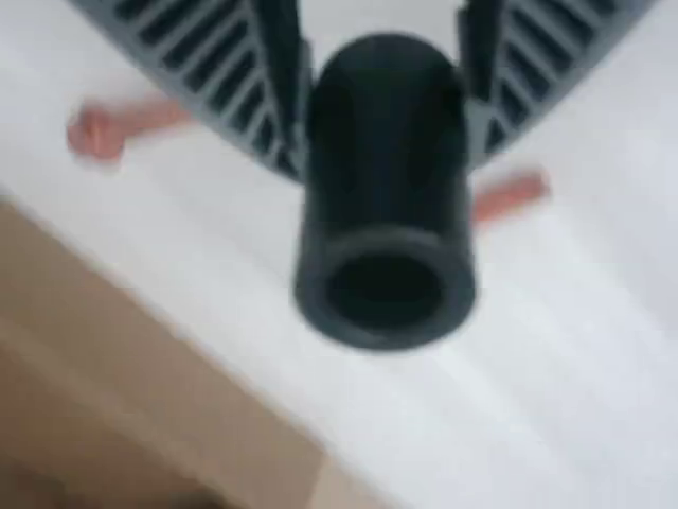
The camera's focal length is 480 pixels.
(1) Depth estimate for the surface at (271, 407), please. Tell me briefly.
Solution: 10.2 inches.
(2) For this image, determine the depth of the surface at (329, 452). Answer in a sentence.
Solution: That's 9.6 inches.
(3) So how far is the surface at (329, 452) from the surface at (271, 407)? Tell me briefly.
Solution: Roughly 1.5 inches.
